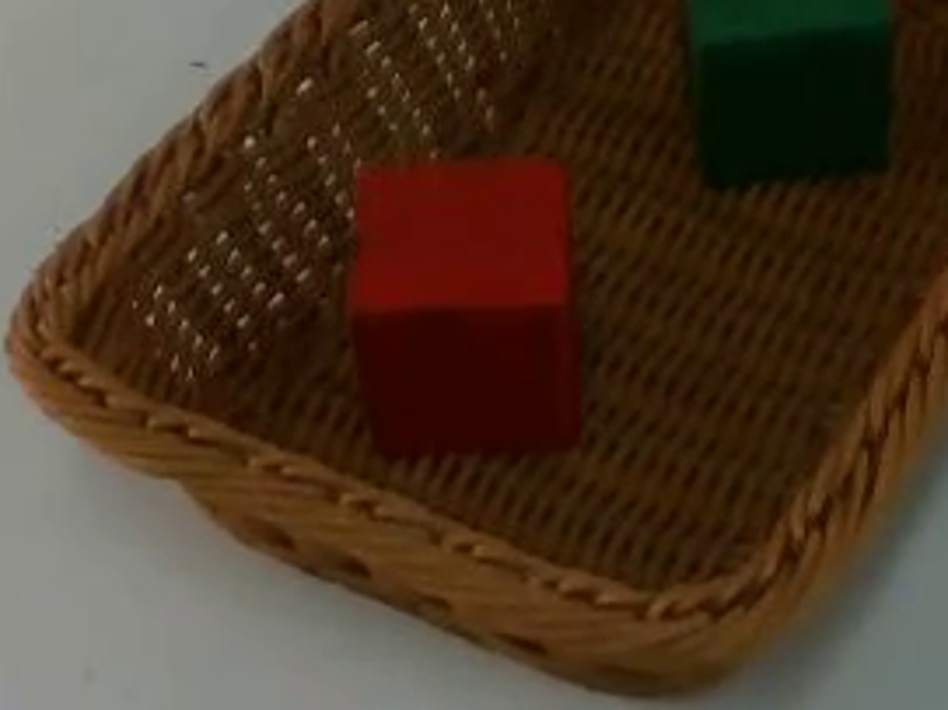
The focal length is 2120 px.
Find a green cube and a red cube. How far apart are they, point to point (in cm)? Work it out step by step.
Green cube: pixel (788, 19), depth: about 52.7 cm
Red cube: pixel (463, 271), depth: about 47.5 cm
Difference in the image plane: about 10.1 cm
Depth difference = 52.7 - 47.5 = 5.2 cm
Distance = sqrt(difference in the image plane^2 + depth difference^2) = sqrt(10.1^2 + 5.2^2) = 11.4 cm
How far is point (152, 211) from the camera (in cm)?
49.2
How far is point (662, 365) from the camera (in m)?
0.525
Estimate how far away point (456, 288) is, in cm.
47.2
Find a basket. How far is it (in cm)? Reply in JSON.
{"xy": [781, 334], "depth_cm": 53.0}
